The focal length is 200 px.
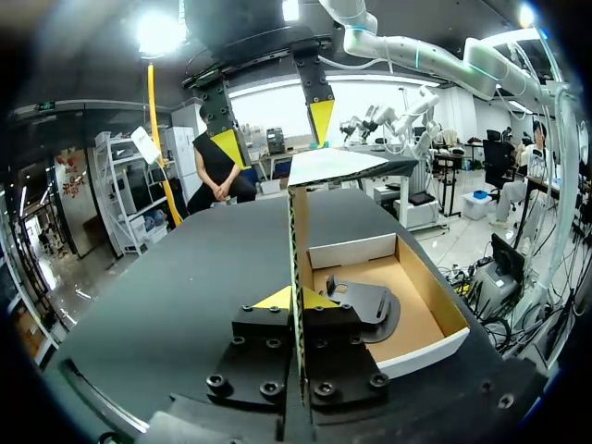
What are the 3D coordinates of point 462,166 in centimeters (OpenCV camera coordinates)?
(434.4, -133.6, 367.9)

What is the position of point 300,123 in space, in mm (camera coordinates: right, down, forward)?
(60, -2264, 4332)

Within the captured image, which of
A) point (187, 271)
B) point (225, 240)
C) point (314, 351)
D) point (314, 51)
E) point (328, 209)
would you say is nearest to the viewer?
point (314, 351)

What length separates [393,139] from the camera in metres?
3.639

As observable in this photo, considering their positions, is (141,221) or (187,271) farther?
(141,221)

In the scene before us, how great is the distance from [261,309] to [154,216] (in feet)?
11.310

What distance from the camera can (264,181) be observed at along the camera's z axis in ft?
14.463

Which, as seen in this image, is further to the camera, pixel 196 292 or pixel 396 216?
pixel 396 216

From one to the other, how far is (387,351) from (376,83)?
5.468 m

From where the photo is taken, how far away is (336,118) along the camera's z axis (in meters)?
4.225

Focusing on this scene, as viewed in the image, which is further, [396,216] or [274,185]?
[274,185]

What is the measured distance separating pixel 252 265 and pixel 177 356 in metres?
0.202

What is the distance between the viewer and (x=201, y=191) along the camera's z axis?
155.5 centimetres

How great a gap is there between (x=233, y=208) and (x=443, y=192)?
6.781ft

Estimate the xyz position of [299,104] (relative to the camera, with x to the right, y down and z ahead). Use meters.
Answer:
(0.038, -2.723, 4.137)

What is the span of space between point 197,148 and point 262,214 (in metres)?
1.435

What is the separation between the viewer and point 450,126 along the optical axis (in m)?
3.871

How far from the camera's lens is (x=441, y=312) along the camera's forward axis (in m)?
0.146

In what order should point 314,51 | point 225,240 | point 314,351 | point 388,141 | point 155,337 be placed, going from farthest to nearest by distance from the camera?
point 388,141
point 225,240
point 155,337
point 314,51
point 314,351

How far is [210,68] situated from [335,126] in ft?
15.554

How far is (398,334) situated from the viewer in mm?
153

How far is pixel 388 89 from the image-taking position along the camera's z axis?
385.8 centimetres

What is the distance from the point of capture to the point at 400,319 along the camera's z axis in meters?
0.170
